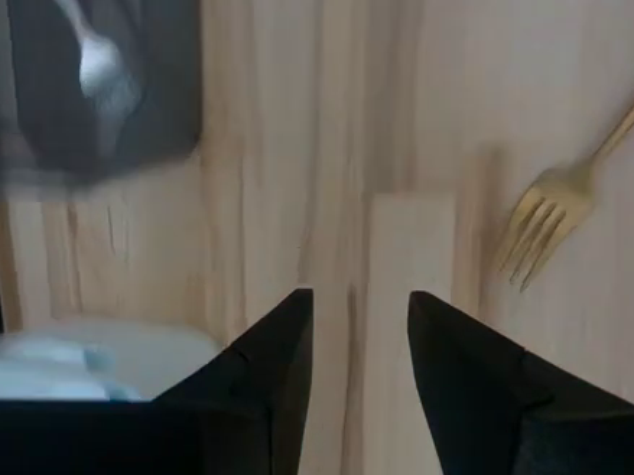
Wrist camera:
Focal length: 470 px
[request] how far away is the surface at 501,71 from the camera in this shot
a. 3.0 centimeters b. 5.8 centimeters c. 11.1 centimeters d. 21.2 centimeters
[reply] d
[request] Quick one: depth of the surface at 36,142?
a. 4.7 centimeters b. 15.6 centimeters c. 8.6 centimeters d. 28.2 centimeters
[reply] d
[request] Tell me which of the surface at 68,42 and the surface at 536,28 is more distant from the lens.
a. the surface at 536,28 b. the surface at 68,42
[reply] b
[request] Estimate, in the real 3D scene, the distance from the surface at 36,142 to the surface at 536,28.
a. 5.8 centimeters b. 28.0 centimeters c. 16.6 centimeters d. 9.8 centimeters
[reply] b
